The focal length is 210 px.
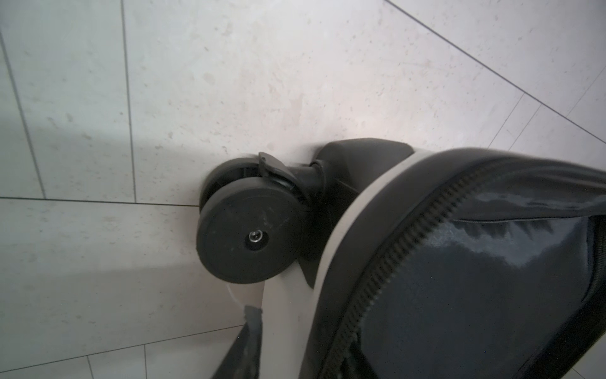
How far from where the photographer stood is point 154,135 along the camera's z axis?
0.399ft

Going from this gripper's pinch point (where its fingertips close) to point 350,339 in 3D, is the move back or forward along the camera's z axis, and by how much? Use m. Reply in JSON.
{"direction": "back", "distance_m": 0.033}

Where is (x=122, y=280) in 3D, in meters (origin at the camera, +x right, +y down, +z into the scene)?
(-0.130, 0.058, 0.160)

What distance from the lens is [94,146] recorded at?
116 millimetres

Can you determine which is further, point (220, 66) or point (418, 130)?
point (418, 130)

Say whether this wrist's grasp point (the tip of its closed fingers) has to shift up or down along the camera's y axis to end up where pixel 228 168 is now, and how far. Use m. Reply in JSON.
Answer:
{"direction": "up", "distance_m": 0.069}

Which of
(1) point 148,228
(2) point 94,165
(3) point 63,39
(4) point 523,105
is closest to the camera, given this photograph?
(3) point 63,39

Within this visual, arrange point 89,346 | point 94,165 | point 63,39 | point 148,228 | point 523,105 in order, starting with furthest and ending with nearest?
point 523,105
point 89,346
point 148,228
point 94,165
point 63,39

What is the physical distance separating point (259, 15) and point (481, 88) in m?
0.192

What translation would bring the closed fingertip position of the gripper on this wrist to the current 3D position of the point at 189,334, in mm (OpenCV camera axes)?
(-102, 73, 112)

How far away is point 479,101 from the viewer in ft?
0.616

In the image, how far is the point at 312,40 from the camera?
4.88 inches

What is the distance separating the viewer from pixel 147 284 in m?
0.168

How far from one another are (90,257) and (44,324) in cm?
6.8

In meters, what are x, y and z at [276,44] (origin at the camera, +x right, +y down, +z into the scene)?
(-0.011, -0.081, 0.119)

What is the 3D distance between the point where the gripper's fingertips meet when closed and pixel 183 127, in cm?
11.4

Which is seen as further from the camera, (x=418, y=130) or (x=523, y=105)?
(x=523, y=105)

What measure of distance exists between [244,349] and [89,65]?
13.5 cm

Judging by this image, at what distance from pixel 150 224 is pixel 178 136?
0.208 ft

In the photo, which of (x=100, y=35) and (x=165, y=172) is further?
(x=165, y=172)

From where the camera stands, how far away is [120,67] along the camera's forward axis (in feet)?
0.340

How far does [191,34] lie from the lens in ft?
0.346

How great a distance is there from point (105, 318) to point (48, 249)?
0.234 feet

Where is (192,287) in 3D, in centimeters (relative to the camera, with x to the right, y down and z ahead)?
(-8.8, 7.1, 18.2)

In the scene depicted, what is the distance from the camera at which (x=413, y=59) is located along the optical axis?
15.0cm

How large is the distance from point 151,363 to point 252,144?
230mm

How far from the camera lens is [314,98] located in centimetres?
13.9
